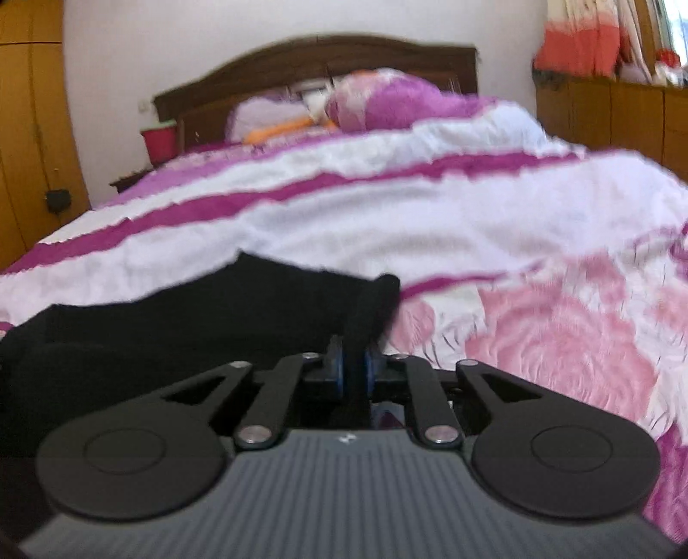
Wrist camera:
Prompt: Say the depth of the spot at [273, 21]. (in millimetres)
Response: The depth is 1552 mm.

Prompt: What depth would a depth sensor at the camera report for the spot at [583, 345], in millimetres?
Response: Maybe 135 mm.

Prompt: What is the range offset of the spot at [173, 91] behind the spot at [583, 325], in millimetres?
Response: 1544 mm.

